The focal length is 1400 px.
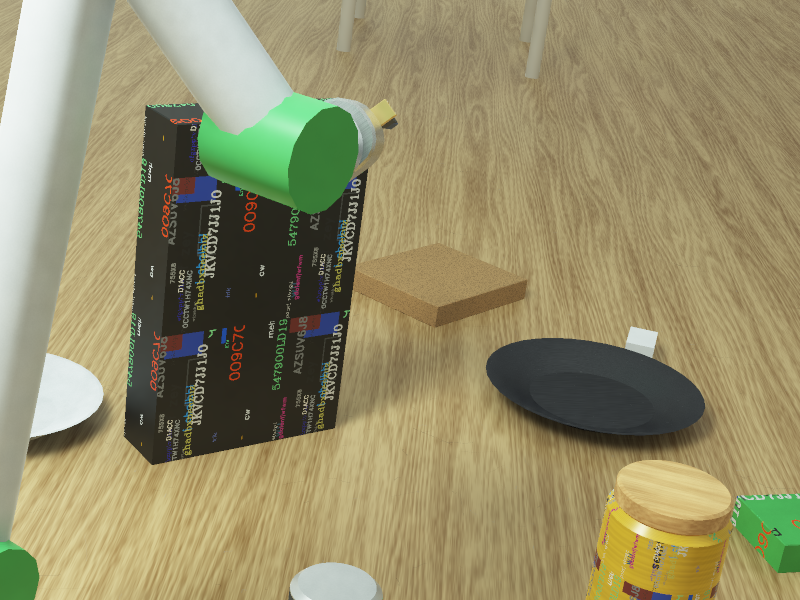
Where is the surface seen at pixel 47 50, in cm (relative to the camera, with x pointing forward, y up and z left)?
(73.2, 13.1, 18.5)

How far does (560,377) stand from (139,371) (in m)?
0.466

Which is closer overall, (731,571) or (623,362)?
(731,571)

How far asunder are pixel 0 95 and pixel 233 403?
1.148 metres

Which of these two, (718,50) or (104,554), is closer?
(104,554)

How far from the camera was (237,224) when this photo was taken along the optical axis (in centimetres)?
111.6

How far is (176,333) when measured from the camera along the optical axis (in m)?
1.122

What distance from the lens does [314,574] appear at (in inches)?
31.41

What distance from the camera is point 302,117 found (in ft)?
2.445

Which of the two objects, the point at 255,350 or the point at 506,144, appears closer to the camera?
the point at 255,350

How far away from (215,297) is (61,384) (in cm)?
20.6

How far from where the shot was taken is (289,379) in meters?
1.209

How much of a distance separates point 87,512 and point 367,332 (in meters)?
0.469

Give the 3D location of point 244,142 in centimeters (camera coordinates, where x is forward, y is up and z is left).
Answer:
(75.6, 8.5, 8.4)

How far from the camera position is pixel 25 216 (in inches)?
29.63

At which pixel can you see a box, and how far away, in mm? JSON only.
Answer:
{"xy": [437, 284], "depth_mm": 1567}

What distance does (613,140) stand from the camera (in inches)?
94.37

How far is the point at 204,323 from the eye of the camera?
3.720 feet
